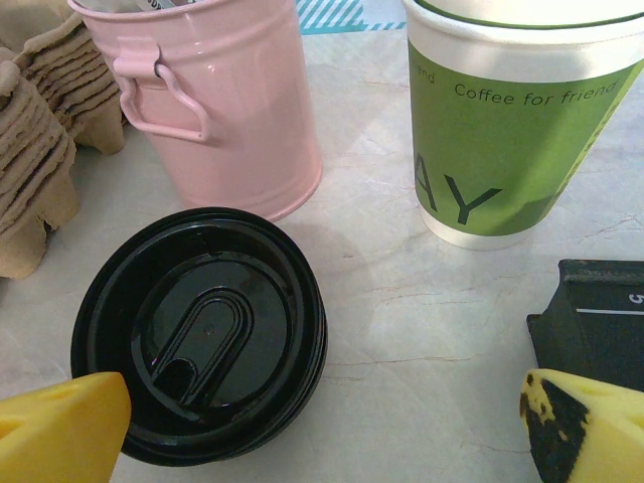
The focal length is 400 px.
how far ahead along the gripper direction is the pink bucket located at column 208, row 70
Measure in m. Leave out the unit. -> 0.099
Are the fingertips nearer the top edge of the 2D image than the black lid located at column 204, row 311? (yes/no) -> No
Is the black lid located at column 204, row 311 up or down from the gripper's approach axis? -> down
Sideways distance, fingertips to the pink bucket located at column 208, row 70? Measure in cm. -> left: 4.4
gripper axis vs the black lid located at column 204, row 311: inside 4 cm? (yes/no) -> No
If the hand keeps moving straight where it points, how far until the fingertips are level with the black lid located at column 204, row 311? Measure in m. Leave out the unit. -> 0.062
